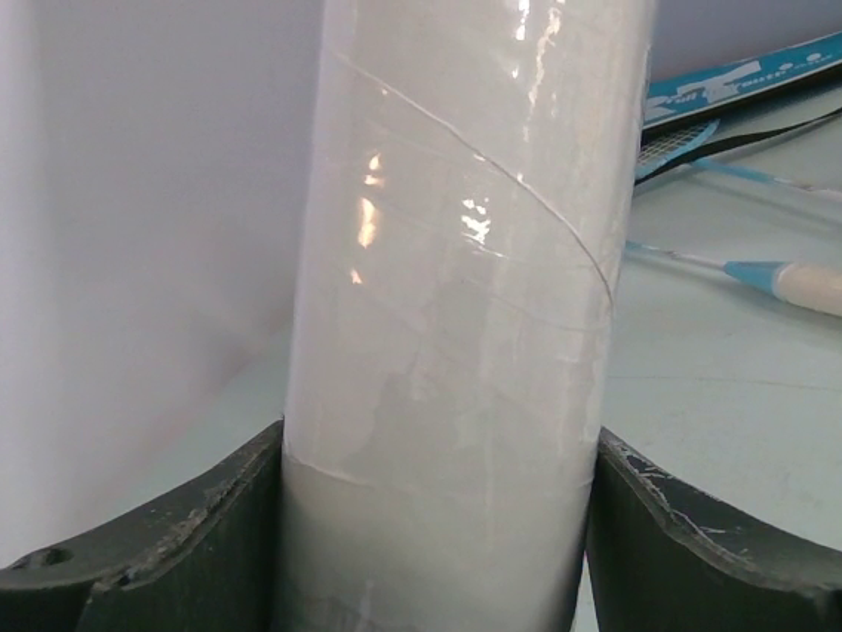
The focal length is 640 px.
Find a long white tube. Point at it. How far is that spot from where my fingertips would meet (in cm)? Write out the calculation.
Where the fingertips would meet: pixel (441, 434), depth ≈ 14.9 cm
Long white tube: pixel (476, 140), depth ≈ 9.1 cm
Forward = object depth − fingertip depth = 9.1 − 14.9 = -5.8 cm
Right of the fingertips ≈ 0.6 cm
Down from the fingertips ≈ -4.9 cm
Distance = √(forward² + right² + down²) = √((-5.8)² + 0.6² + (-4.9)²) = 7.6 cm
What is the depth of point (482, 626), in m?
0.101
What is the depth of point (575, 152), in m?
0.096
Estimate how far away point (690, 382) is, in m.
0.396
